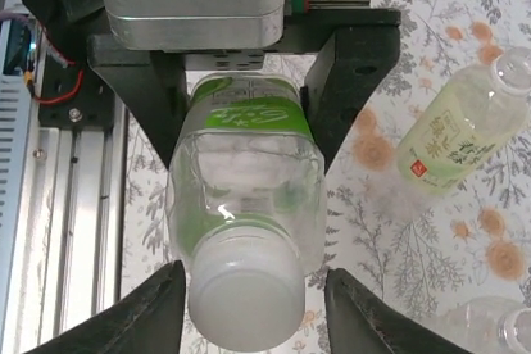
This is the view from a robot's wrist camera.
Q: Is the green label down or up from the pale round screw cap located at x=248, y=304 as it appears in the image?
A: up
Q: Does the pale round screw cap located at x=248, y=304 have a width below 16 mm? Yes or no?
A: No.
